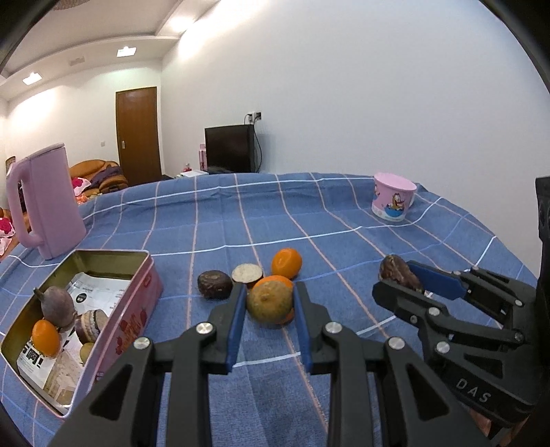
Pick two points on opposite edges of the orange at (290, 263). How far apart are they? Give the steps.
True size ≈ 3.4 cm
Edges: (273, 259), (301, 266)
Size in the image = √((301 − 273)² + (266 − 259)²) = 29 px
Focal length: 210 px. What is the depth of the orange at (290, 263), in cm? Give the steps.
Depth = focal length × true size / size in the image = 210 × 3.4 / 29 = 24.6 cm
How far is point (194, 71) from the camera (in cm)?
202.4
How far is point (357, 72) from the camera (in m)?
0.841
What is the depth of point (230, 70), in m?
1.569
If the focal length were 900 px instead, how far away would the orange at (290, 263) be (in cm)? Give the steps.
Depth = focal length × true size / size in the image = 900 × 3.4 / 29 = 105.5 cm
